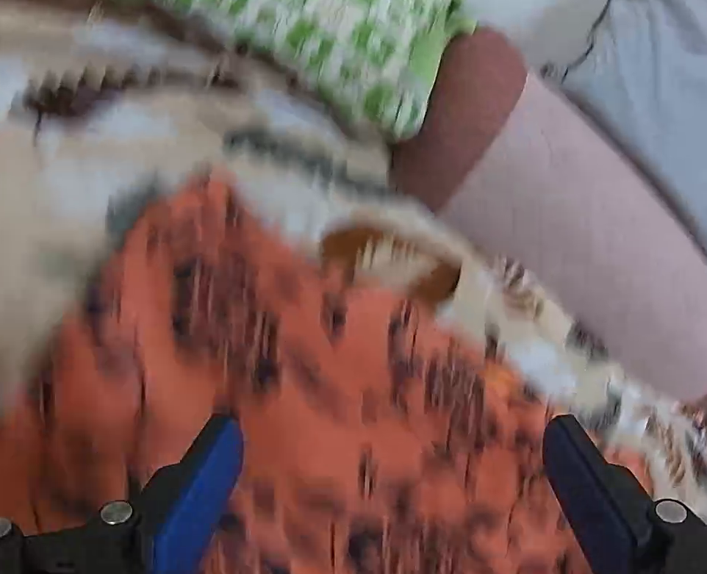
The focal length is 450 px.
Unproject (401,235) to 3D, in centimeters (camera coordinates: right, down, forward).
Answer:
(4.4, -4.8, 41.5)

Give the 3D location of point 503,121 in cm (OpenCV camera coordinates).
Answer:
(17.3, -19.6, 48.5)

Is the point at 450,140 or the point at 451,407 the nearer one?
the point at 451,407

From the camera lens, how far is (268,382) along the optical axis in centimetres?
20.4

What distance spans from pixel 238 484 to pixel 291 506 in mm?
25

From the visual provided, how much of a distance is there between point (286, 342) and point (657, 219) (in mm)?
597

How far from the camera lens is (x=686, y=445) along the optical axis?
0.531 metres

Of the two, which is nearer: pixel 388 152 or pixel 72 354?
pixel 72 354

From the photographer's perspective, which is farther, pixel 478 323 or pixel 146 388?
pixel 478 323

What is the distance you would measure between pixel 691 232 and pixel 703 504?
0.441 meters

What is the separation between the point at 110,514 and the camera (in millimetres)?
70

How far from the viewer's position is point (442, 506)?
0.221 m

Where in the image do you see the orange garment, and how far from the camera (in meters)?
[363, 500], 0.196 meters

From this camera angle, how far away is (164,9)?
318 millimetres

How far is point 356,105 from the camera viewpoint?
1.285ft

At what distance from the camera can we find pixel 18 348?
6.16 inches

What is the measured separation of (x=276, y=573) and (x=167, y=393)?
0.083 metres

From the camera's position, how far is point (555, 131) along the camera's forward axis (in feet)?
1.642
